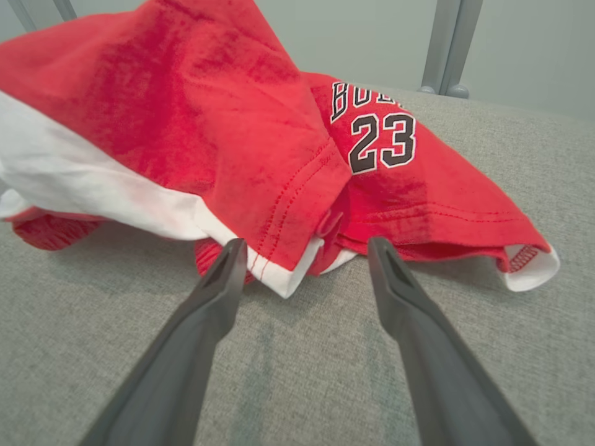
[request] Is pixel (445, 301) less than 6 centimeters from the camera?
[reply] no
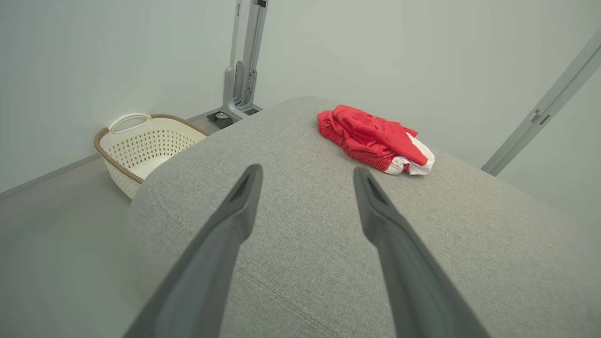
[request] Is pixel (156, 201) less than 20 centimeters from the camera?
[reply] no
